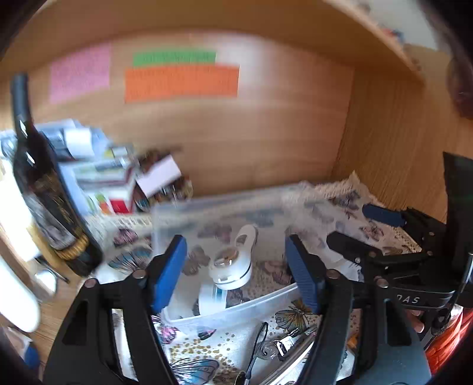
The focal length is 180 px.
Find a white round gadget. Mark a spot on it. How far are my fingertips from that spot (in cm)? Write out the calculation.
Where the fingertips would meet: pixel (236, 239), depth ≈ 13.1 cm
White round gadget: pixel (232, 266), depth ≈ 19.8 cm
Forward = object depth - fingertip depth = 19.8 - 13.1 = 6.7 cm
Right of the fingertips ≈ -0.4 cm
Down from the fingertips ≈ 5.2 cm
Straight-line distance = √(forward² + right² + down²) = √(6.7² + (-0.4)² + 5.2²) = 8.5 cm
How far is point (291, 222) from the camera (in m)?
0.328
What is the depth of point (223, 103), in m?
0.311
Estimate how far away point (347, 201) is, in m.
0.390
